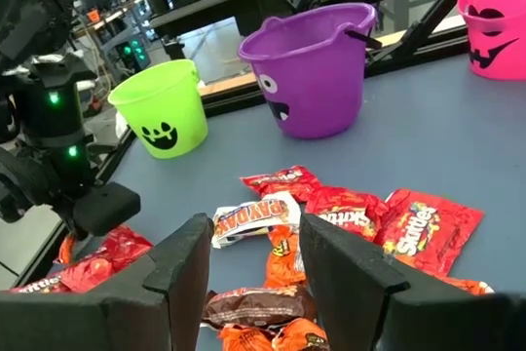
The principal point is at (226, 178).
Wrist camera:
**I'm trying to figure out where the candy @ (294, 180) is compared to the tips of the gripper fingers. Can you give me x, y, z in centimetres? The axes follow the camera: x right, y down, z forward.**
(6.7, -1.7, 24.8)

